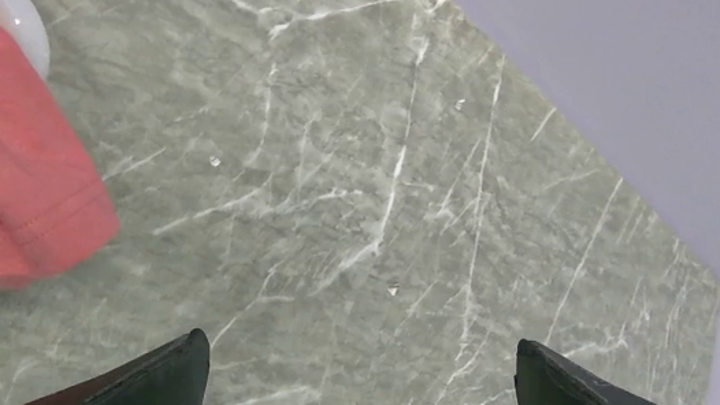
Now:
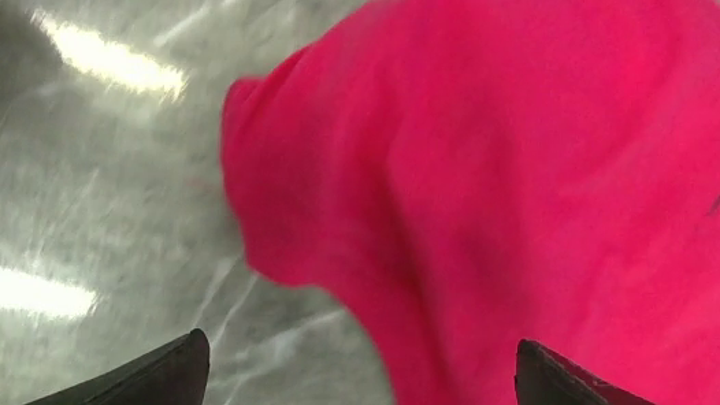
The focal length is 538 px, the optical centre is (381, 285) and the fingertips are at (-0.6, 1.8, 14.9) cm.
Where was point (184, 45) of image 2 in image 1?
[169, 236]
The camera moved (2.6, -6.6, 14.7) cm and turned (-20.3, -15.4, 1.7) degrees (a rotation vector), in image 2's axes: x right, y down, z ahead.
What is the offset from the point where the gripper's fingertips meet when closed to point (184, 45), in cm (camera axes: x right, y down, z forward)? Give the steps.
Match in image 1: (169, 236)
Lens distortion: small
Without the rotation = (169, 236) rotated by (20.3, 15.4, -1.7) degrees = (308, 43)
Disparity in x = 308 - 184 = 124 px
Pixels from centre = 308 - 381 = -73 px
Depth = (focal length · move right - pixels from centre · move ahead) / disparity = (538 · 2.6 - (-73) · 14.7) / 124 = (1398.8 - (-1073.1)) / 124 = 2471.9 / 124 = 19.9 cm
Right of the camera ≈ -7.4 cm
Down from the camera ≈ -9.0 cm
From the fingertips = (right, down, depth) - fingertips = (-7.4, -9.0, 19.9) - (-0.6, 1.8, 14.9) = (-6.8, -10.8, 5.0) cm
Between the fingers? no
